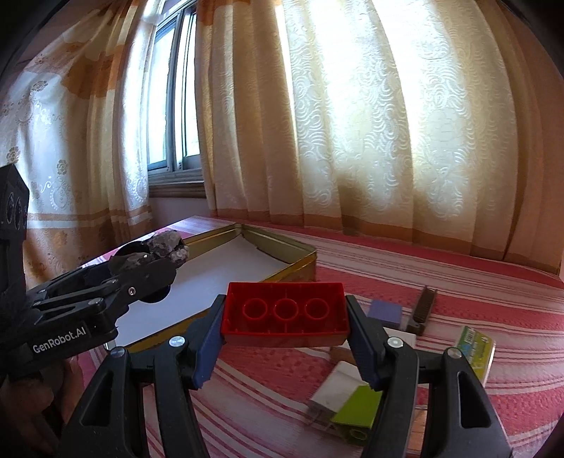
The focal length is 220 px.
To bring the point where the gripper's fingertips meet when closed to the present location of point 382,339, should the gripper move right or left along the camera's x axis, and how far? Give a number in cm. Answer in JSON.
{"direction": "right", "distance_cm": 3.5}

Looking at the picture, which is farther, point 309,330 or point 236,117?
point 236,117

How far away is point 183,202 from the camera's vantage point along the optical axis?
0.771 m

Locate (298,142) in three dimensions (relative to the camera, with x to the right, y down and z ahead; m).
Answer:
(0.030, -0.218, 0.433)

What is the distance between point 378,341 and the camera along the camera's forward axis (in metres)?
0.068

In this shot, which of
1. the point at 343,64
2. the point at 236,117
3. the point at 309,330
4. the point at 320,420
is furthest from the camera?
the point at 236,117

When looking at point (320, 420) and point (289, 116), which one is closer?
point (320, 420)

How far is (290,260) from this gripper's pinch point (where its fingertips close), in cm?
22.1

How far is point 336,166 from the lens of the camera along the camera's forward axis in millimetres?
462

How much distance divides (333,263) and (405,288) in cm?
13.2

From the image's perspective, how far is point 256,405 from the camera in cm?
14.1

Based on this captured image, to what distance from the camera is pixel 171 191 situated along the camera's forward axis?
79.0cm

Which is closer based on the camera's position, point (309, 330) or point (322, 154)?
point (309, 330)

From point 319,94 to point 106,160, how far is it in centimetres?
108.0

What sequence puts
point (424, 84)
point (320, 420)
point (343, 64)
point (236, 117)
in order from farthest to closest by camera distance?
point (236, 117) → point (343, 64) → point (424, 84) → point (320, 420)

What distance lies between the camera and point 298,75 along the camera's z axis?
0.356 meters

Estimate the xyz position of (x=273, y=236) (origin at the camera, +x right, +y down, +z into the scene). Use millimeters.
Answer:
(-19, -10, 367)

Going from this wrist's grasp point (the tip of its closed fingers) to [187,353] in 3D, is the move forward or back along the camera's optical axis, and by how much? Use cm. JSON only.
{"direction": "back", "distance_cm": 6.8}

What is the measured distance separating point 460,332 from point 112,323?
1.070 feet

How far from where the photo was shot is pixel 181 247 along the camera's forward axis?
5.61 inches

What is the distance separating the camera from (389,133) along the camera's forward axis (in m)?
0.340

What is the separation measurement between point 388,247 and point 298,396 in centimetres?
35.6

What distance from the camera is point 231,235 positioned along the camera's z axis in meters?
0.415

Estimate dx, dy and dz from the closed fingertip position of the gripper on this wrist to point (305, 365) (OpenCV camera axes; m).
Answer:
(0.018, 0.080, 0.052)

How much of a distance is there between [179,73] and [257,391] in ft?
3.714

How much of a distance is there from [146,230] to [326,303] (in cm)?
101.0

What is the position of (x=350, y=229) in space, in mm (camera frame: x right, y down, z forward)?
(156, -30, 496)
